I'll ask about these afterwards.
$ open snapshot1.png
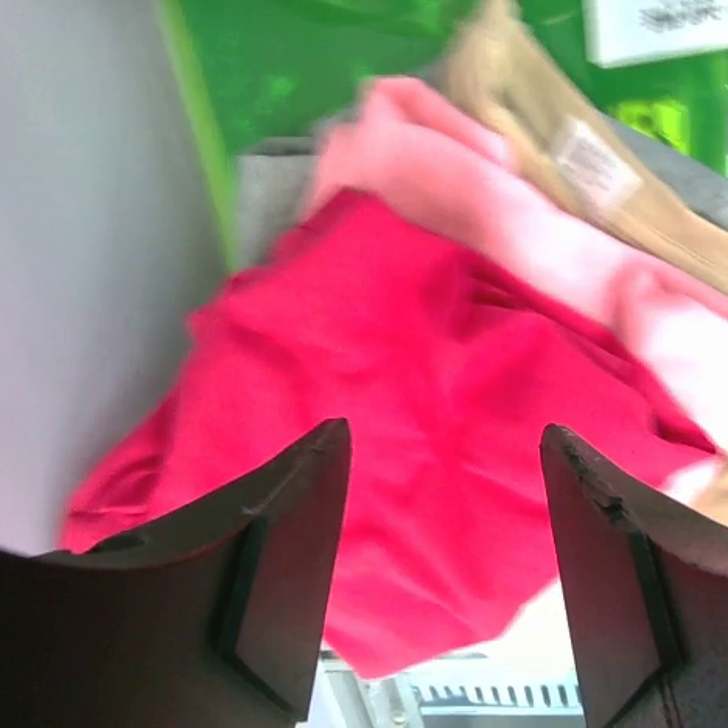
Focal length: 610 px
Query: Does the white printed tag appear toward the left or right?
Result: right
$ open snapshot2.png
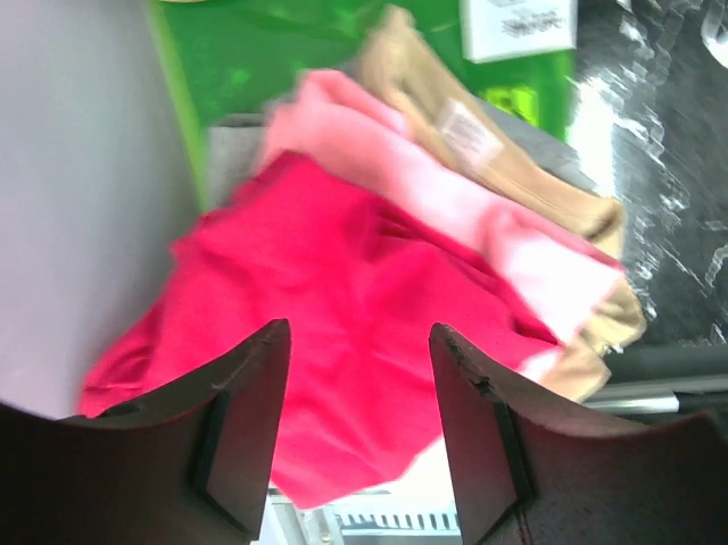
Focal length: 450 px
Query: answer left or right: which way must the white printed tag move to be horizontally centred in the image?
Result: left
